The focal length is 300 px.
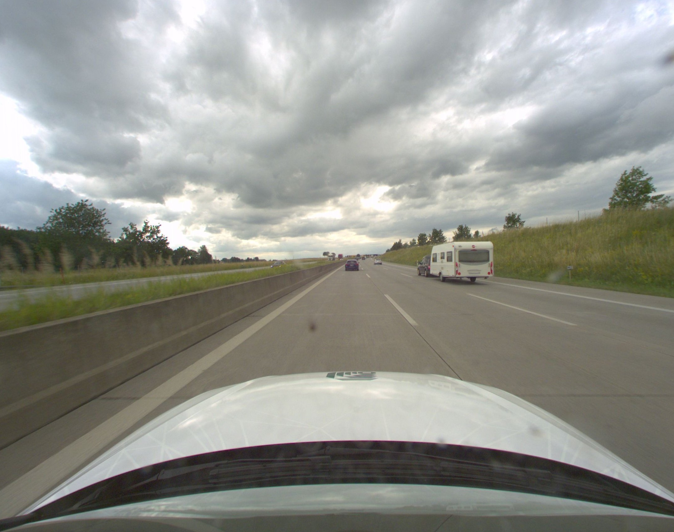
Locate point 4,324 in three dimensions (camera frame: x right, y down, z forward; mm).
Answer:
(-3198, 552, 3046)

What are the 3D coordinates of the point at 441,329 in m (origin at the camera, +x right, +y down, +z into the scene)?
(2.24, 1.33, 6.41)

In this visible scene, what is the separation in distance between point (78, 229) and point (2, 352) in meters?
46.0

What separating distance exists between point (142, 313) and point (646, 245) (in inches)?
1002

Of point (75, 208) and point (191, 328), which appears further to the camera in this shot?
point (75, 208)

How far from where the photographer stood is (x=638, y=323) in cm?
654

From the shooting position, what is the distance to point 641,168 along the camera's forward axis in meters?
31.4

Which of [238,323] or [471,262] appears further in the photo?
[471,262]

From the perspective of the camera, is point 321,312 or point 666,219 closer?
point 321,312

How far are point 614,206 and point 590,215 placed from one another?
254cm

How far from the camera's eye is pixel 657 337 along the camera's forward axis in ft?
17.8

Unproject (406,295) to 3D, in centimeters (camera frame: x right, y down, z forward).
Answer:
(285, 120, 1227)

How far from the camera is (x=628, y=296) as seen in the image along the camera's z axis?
1092cm

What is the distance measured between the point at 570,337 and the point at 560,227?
34.8m

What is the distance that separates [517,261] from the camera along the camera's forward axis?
29.4m

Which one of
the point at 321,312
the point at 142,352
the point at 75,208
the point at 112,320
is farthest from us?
the point at 75,208

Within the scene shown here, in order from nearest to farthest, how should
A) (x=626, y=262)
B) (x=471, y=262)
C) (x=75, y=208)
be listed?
(x=471, y=262)
(x=626, y=262)
(x=75, y=208)

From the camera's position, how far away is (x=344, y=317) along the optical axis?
7914 mm

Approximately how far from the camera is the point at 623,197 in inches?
1280

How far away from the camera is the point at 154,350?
183 inches

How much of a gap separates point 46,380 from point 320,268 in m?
25.9

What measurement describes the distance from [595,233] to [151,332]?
31.7 metres

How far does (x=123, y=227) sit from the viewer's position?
1936 inches
